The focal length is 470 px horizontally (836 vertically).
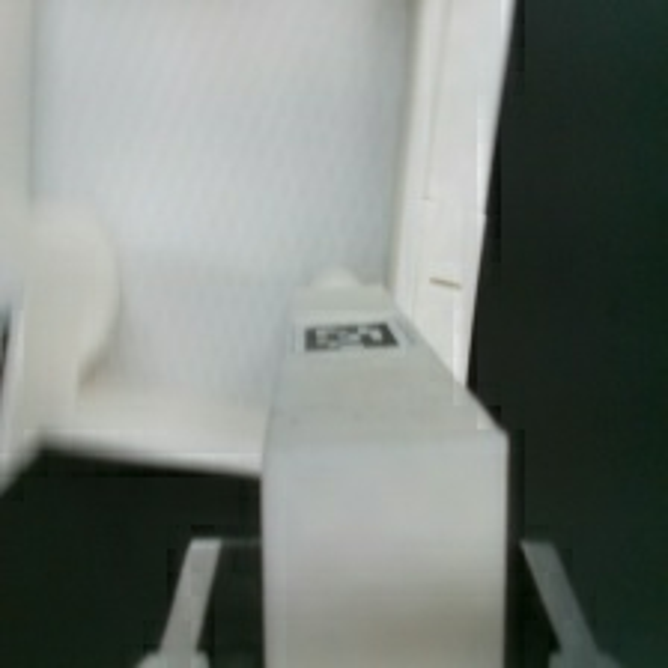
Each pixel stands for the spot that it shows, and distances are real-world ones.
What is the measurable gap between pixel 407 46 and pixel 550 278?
7.8 centimetres

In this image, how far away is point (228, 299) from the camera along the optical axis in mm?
187

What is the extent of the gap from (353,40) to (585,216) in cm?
10.1

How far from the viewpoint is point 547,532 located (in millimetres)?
202

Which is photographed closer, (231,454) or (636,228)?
(231,454)

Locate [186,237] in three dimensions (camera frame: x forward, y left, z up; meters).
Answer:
(0.184, 0.059, 0.020)

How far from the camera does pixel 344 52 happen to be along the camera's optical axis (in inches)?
7.05

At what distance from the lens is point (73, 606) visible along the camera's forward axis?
20.0 cm

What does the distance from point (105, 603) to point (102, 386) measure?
57 mm

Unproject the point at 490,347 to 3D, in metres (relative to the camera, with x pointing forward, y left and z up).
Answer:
(0.194, -0.062, -0.004)

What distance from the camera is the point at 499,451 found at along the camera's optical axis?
0.06m

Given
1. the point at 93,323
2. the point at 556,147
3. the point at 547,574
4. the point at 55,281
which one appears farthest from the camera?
the point at 556,147

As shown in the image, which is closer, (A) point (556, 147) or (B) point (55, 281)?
(B) point (55, 281)

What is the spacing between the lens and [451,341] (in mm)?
164

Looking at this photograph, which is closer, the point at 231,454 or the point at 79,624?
the point at 231,454

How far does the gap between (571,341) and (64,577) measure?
0.22 metres

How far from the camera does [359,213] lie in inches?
7.29

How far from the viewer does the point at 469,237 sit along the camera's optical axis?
0.526 ft

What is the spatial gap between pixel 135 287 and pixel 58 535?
70 millimetres

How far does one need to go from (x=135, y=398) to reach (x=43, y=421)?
0.04m

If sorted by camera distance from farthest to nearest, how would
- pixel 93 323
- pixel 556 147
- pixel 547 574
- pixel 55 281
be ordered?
pixel 556 147
pixel 93 323
pixel 55 281
pixel 547 574

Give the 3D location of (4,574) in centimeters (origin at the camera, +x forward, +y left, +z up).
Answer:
(19.8, 14.1, -5.8)

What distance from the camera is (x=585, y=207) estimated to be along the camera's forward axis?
18.9 cm
